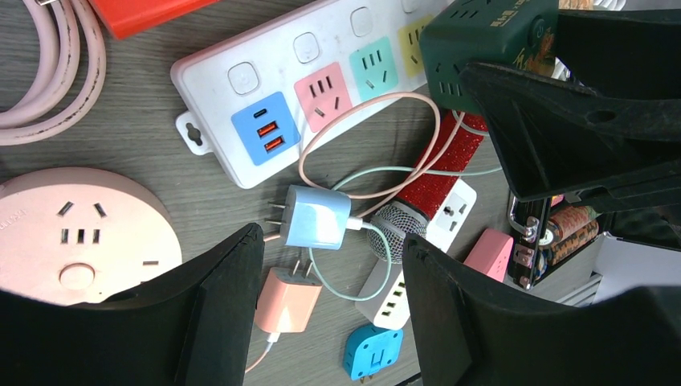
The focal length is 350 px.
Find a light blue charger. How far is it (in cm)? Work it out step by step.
Position in the image: (316, 217)
Endpoints: (283, 214), (347, 222)
Span in the image = sqrt((347 - 283)^2 + (222 - 214)^2) = 64 px
True span ≈ 4.7 cm
Depth = focal length * true span / span in the image = 350 * 4.7 / 64 = 25.7 cm
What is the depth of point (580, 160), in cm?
16.1
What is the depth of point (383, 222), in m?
0.286
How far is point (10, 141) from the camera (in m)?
0.154
